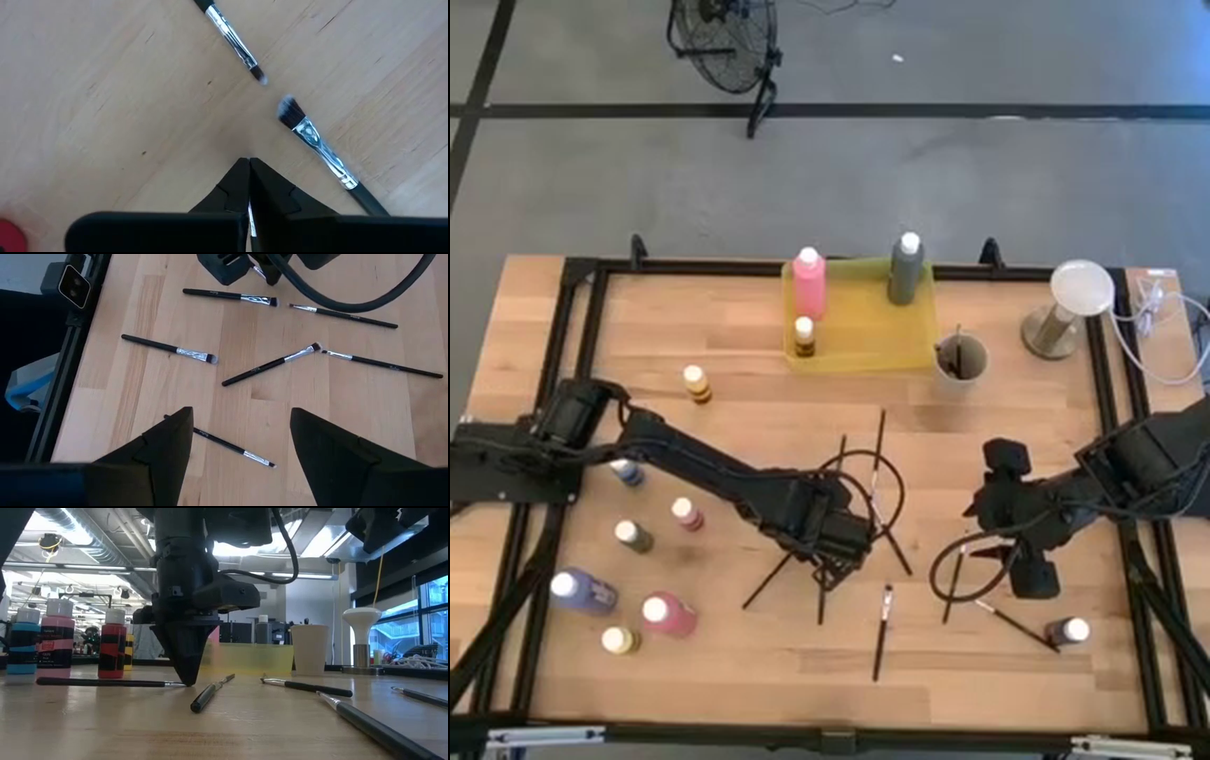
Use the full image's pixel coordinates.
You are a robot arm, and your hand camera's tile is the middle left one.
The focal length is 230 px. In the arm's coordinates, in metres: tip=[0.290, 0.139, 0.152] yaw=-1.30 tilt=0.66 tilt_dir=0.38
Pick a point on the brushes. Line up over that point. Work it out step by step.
Brushes: at (181, 350)
Spot straight below the gripper: (243, 434)
Error right in the picture ≈ -0.078 m
Error up in the picture ≈ 0.108 m
Picture right, in the arm's axes = (cos(yaw), sin(yaw)) = (cos(-1.30), sin(-1.30)) = (0.267, -0.964)
Picture up, in the arm's axes = (-sin(yaw), cos(yaw)) = (0.964, 0.267)
Move = error right * picture right + error up * picture up = -0.078 * (0.267, -0.964) + 0.108 * (0.964, 0.267) = (0.083, 0.104) m
New position = tip + move = (0.290, 0.139) + (0.083, 0.104) = (0.373, 0.243) m
Length of the move = sqrt(0.083^2 + 0.104^2) = 0.133 m
Lined up to begin with (within 0.02 m)? 0.133 >= 0.02, so no
